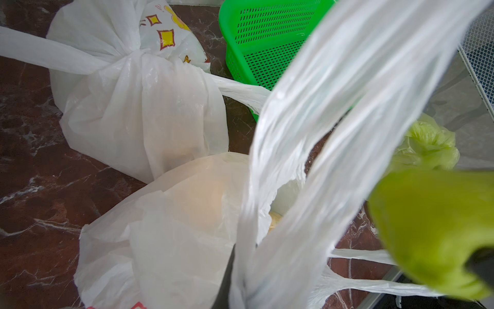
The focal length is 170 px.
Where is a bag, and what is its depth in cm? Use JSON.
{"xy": [121, 52], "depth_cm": 18.7}
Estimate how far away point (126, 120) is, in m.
0.19
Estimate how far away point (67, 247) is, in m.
0.23
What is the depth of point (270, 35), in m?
0.42
